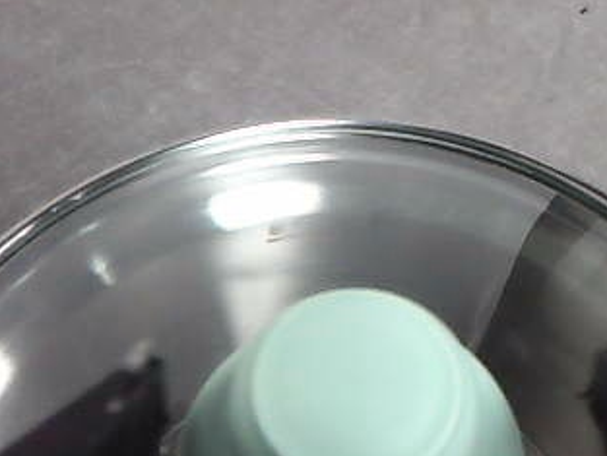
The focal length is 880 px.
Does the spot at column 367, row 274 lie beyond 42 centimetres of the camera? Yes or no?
no
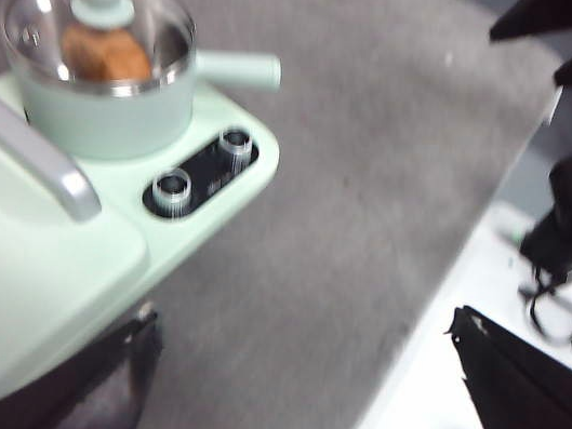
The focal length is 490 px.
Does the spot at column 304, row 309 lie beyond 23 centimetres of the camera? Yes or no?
yes
